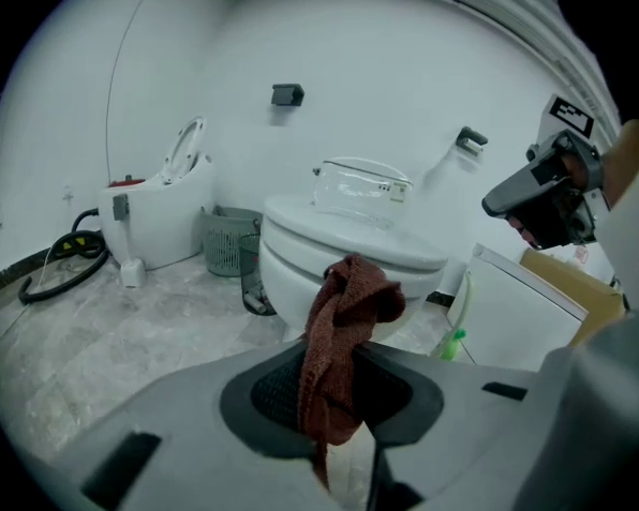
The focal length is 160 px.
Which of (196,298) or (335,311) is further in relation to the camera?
(196,298)

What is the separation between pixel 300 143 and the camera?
2.871 feet

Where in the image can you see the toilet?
(344, 240)

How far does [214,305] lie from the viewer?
1.877 ft

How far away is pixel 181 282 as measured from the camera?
0.628 m

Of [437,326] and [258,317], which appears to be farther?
[437,326]

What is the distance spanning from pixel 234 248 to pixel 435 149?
4.000 feet

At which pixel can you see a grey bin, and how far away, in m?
(231, 240), 0.693 m

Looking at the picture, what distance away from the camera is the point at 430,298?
98.0 centimetres

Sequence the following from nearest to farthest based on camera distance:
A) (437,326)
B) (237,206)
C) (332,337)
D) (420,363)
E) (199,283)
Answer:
(420,363) < (332,337) < (199,283) < (437,326) < (237,206)

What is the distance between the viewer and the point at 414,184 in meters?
0.812

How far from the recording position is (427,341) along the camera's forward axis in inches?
24.38

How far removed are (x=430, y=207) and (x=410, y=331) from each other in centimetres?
71.7

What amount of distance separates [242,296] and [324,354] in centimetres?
60.0

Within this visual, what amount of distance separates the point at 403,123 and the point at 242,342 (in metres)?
1.298

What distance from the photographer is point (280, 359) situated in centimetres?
7.6

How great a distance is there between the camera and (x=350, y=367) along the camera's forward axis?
0.086 m

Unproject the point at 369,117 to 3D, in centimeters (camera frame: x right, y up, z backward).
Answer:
(27.7, 80.5, -74.7)

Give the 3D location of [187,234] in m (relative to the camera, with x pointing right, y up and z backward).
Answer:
(-0.716, 0.120, -0.741)

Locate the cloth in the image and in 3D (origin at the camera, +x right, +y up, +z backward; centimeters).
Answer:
(344, 332), at (1.6, -4.9, -9.5)
